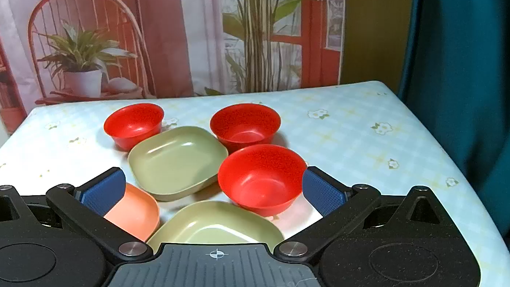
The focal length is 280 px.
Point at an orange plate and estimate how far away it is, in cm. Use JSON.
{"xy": [136, 214], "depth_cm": 35.2}
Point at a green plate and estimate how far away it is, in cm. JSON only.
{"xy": [205, 221], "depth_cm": 32.7}
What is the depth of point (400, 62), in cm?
67.6
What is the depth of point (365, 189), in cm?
8.2
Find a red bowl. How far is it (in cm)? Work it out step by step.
Location: (138, 122)
Endpoints: (111, 137), (161, 107)
Span in pixels = √((161 − 111)² + (137 − 107)²) = 58 px
Physical span ≈ 11.3 cm
Depth = focal length × physical span / span in pixels = 280 × 11.3 / 58 = 54.6 cm
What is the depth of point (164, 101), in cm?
65.6
